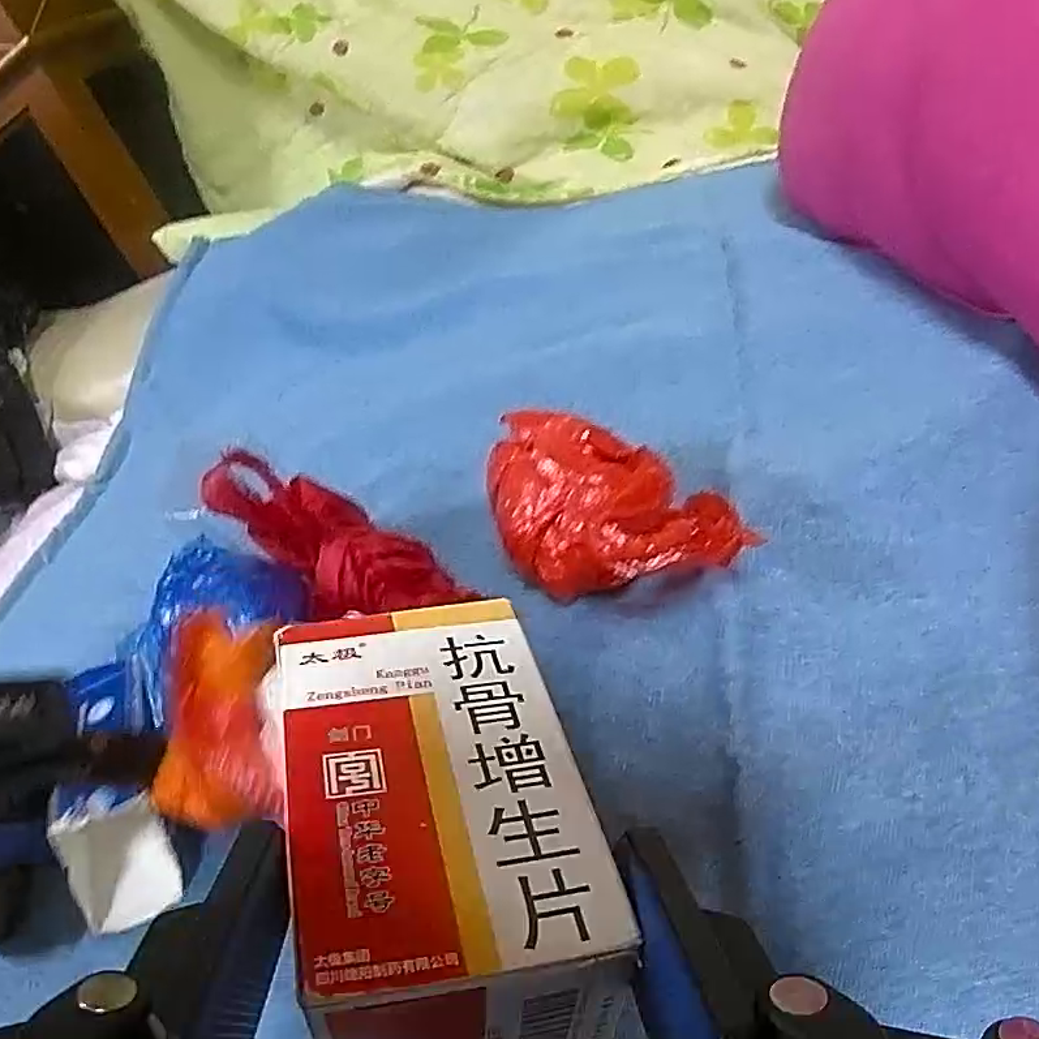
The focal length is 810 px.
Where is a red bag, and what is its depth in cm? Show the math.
Pixel: (584, 505)
Edge pixels: (575, 598), (646, 449)
Apparent span = sqrt((646 - 575)^2 + (598 - 449)^2) = 165 px
Physical span: about 5.5 cm
Depth = focal length * physical span / apparent span = 810 * 5.5 / 165 = 27.0 cm
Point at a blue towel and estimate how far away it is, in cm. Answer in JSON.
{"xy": [967, 734], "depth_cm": 18.5}
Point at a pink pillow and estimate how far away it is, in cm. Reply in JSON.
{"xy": [1033, 99], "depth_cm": 18.0}
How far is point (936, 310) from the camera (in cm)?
29.7
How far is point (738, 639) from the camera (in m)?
0.238
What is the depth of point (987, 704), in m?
0.188
